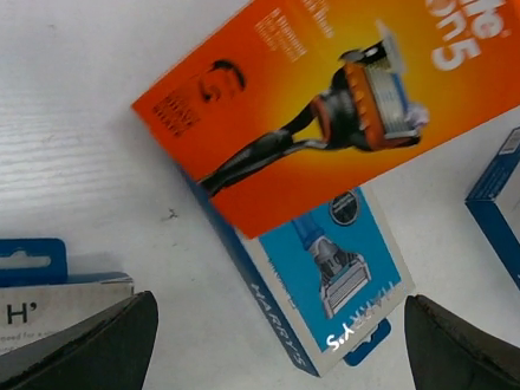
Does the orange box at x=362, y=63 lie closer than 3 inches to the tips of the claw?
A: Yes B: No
B
